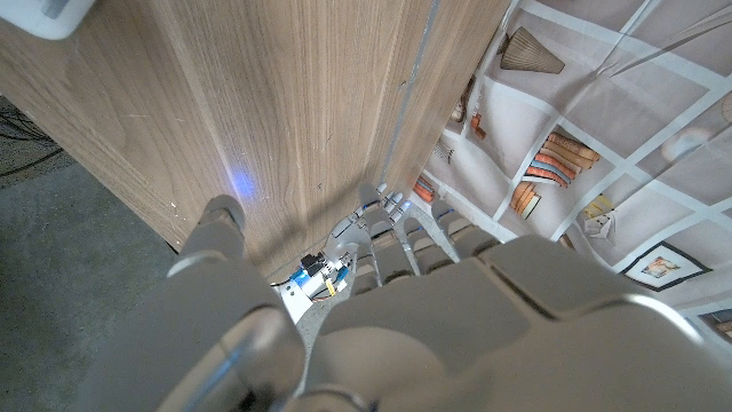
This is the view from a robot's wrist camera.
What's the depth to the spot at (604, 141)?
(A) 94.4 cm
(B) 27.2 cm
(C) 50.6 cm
C
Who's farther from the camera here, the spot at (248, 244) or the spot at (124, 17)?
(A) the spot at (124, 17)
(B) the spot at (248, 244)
B
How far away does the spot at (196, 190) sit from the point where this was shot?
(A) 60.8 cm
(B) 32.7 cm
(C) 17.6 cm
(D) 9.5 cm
B
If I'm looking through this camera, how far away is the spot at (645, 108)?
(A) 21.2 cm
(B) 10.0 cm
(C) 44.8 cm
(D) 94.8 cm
C
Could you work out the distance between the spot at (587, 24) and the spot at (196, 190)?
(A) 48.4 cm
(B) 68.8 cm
B
